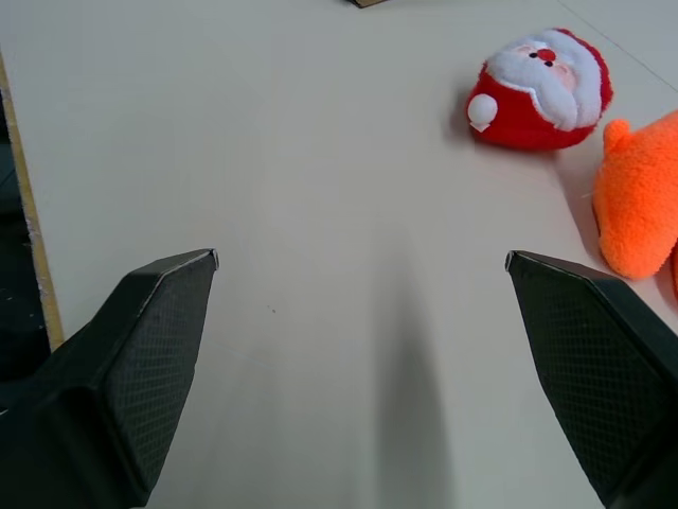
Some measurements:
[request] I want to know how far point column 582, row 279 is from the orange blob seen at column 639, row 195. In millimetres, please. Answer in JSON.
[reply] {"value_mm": 135}
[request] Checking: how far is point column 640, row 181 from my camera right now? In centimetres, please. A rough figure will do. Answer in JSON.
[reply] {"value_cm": 17}
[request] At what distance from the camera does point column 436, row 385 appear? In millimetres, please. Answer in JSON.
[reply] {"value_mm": 137}
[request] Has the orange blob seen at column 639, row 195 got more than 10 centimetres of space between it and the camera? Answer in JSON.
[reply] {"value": true}
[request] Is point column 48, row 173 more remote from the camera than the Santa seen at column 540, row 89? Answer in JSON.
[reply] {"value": false}
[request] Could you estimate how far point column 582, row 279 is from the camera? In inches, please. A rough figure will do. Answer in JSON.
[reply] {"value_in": 3}
